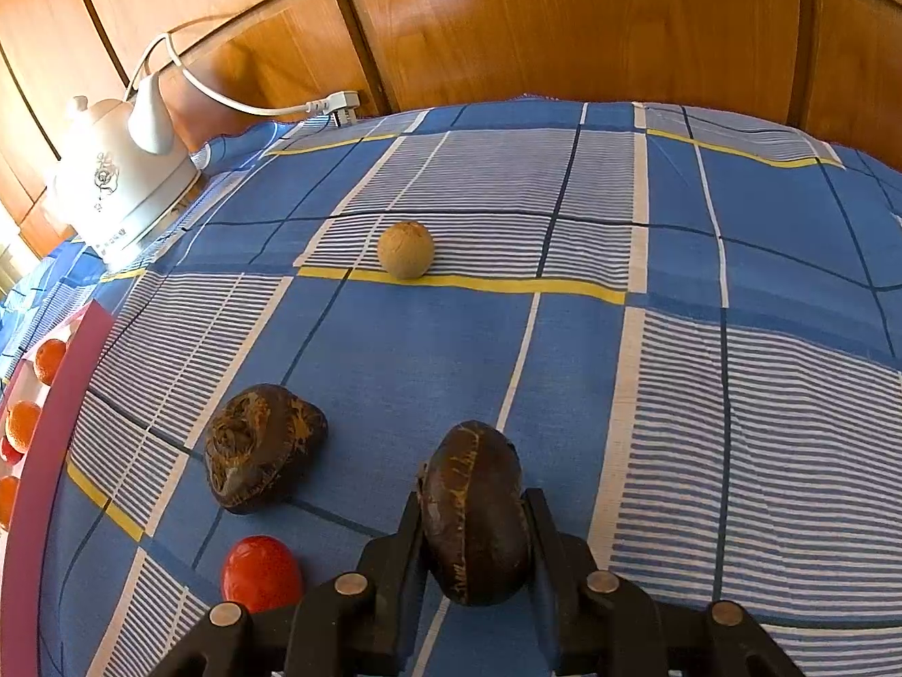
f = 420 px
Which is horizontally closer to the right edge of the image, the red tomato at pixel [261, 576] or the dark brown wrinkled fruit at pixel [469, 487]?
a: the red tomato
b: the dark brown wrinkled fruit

b: the dark brown wrinkled fruit

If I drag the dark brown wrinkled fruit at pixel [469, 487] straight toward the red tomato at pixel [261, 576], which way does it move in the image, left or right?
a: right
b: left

b: left

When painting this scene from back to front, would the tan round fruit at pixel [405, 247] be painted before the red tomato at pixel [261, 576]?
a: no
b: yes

b: yes

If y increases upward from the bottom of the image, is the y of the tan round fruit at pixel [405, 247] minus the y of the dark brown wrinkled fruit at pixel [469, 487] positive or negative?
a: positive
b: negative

a: positive

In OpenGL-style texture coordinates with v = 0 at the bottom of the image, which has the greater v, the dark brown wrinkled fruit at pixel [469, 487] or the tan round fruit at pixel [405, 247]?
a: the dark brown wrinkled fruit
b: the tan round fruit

b: the tan round fruit

